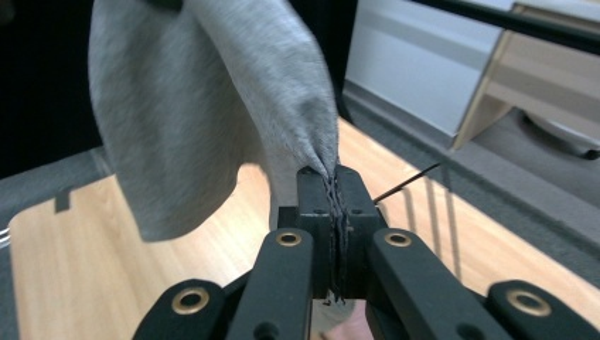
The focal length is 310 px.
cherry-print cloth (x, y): No cherry-print cloth visible.
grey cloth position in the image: (212, 91)
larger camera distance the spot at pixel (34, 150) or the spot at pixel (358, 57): The spot at pixel (358, 57).
